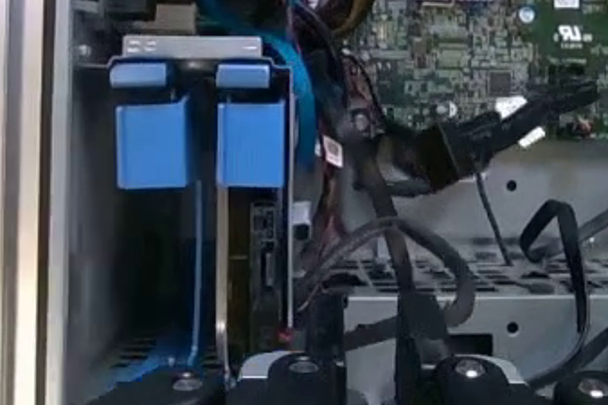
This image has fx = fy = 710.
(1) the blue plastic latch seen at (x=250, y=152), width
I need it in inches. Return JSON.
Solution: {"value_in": 0.8}
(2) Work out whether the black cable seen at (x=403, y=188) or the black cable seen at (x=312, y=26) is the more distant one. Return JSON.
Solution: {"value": "black cable seen at (x=403, y=188)"}
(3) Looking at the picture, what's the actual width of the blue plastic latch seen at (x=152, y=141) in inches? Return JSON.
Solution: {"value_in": 0.9}
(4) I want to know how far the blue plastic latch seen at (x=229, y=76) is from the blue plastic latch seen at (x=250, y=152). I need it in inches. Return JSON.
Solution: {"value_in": 1.0}
